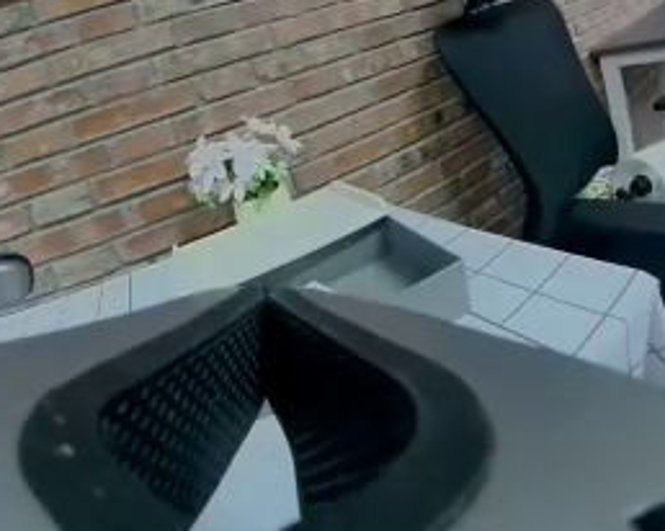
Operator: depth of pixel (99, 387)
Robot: 59 mm
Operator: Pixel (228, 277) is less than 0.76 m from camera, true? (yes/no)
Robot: yes
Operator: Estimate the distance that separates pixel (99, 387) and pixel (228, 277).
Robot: 369 mm
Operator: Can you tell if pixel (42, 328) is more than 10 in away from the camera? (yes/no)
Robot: yes
